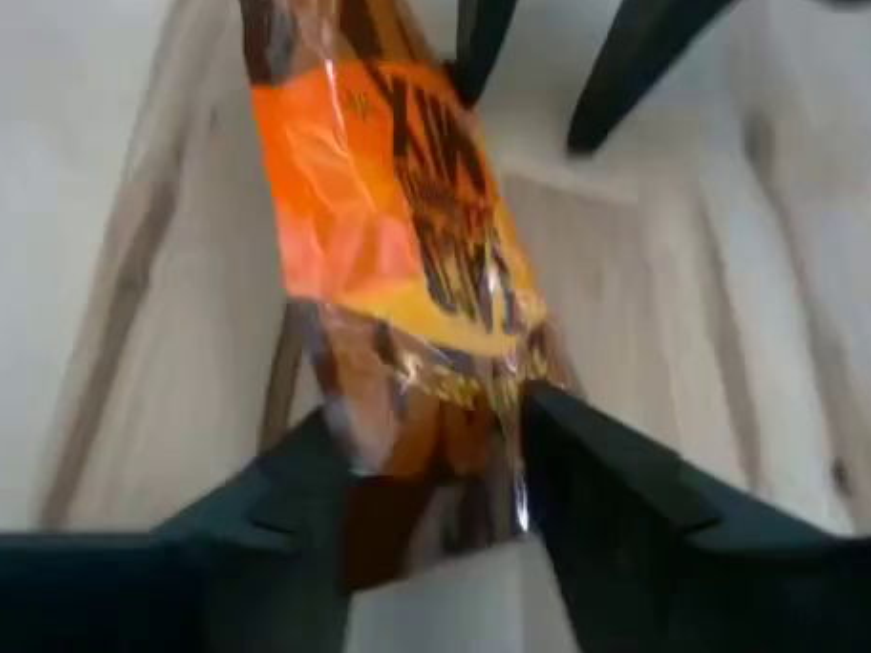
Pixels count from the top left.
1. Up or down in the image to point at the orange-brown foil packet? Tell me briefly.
Up.
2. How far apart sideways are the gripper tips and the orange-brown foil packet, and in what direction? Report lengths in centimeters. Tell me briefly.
Maybe 2.1 cm left.
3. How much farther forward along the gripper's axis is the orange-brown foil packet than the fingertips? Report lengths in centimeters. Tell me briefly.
2.3 cm from the fingertips.
